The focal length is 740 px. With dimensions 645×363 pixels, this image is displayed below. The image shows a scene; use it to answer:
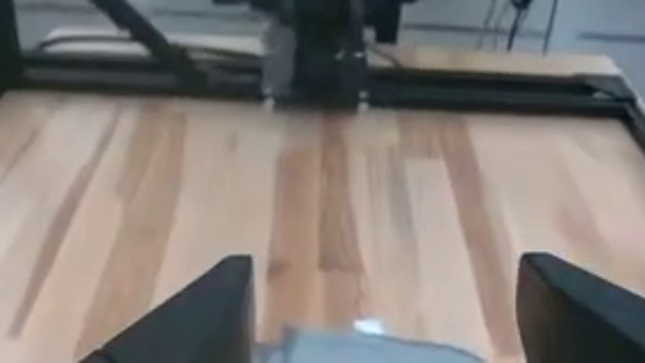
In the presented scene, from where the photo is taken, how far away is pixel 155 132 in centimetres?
79.5

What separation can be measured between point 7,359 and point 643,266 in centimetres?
52.8

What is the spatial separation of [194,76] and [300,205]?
9.65 inches

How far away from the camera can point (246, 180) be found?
2.403ft

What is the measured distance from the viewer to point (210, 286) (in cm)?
9.4

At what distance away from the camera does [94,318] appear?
1.862 feet

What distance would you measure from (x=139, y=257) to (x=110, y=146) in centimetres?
18.6

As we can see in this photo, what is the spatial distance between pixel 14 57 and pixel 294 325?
0.497 meters

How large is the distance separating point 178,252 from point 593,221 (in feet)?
1.281

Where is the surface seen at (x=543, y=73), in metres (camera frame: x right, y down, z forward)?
(0.278, -0.136, 0.927)

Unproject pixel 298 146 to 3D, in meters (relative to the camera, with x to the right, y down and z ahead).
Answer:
(-0.026, -0.038, 0.790)

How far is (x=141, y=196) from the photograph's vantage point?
701 mm

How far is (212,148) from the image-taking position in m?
0.776

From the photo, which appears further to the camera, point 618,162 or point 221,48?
point 221,48

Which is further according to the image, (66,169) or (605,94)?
(605,94)

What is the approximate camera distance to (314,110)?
85.3 cm

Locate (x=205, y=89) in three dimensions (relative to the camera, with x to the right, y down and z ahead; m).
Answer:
(-0.137, -0.108, 0.860)

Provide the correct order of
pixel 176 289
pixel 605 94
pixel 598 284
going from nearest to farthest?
1. pixel 598 284
2. pixel 176 289
3. pixel 605 94

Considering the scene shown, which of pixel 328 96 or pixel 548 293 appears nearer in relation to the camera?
pixel 548 293

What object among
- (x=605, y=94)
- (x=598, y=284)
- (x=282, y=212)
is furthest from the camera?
(x=605, y=94)

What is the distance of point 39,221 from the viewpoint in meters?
0.659

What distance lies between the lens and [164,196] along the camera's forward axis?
2.306 feet

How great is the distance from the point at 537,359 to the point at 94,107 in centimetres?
79.2
